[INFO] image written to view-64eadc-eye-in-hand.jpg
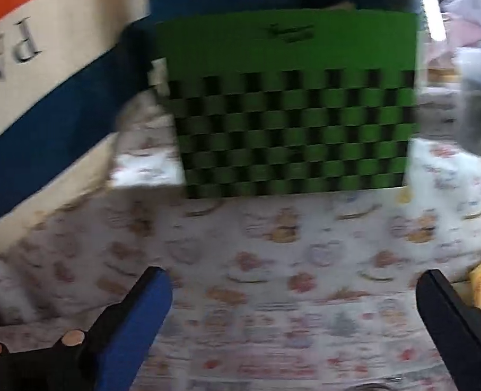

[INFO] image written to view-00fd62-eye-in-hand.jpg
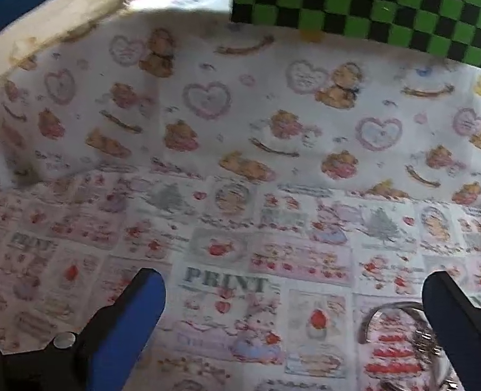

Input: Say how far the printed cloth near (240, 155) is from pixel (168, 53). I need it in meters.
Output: 0.100 m.
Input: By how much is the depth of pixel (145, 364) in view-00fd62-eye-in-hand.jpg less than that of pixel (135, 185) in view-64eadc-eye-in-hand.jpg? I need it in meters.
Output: 0.111 m.
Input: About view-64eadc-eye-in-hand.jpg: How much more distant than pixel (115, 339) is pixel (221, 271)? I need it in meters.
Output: 0.230 m.
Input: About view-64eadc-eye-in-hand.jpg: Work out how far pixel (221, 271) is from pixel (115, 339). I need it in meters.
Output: 0.233 m.
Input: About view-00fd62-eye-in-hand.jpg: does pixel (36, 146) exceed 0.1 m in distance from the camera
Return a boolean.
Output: True
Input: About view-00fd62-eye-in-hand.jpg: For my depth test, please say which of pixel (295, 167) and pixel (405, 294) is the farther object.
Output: Pixel (295, 167).
